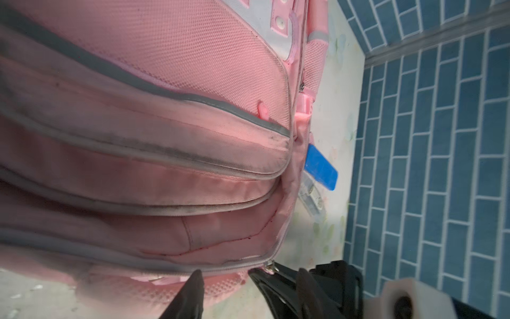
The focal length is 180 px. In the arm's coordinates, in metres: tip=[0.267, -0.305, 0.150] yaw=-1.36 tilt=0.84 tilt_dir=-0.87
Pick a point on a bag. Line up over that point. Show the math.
Bag: at (165, 82)
Going straight down, the gripper lands at: (190, 240)
Error right in the picture: about -0.006 m
Error up in the picture: about 0.110 m
Picture right, in the arm's axes = (cos(yaw), sin(yaw)) = (cos(-1.36), sin(-1.36)) = (0.209, -0.978)
Picture up, in the arm's axes = (-sin(yaw), cos(yaw)) = (0.978, 0.209)
Move = error right * picture right + error up * picture up = -0.006 * (0.209, -0.978) + 0.110 * (0.978, 0.209) = (0.106, 0.029) m
Target = tip + move = (0.267, -0.305) + (0.106, 0.029) = (0.373, -0.276) m
Length of the move = sqrt(0.106^2 + 0.029^2) = 0.110 m
Lined up before moving (within 0.02 m)? 0.110 >= 0.02, so no
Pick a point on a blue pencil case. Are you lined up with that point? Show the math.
Blue pencil case: at (321, 165)
Going straight down, the gripper lands at: (190, 240)
Error right in the picture: about 0.342 m
Error up in the picture: about 0.036 m
Picture right, in the arm's axes = (cos(yaw), sin(yaw)) = (cos(-1.36), sin(-1.36)) = (0.209, -0.978)
Picture up, in the arm's axes = (-sin(yaw), cos(yaw)) = (0.978, 0.209)
Move = error right * picture right + error up * picture up = 0.342 * (0.209, -0.978) + 0.036 * (0.978, 0.209) = (0.107, -0.327) m
Target = tip + move = (0.267, -0.305) + (0.107, -0.327) = (0.374, -0.632) m
Length of the move = sqrt(0.107^2 + (-0.327)^2) = 0.344 m
Lined up (within 0.02 m)? 0.344 >= 0.02, so no
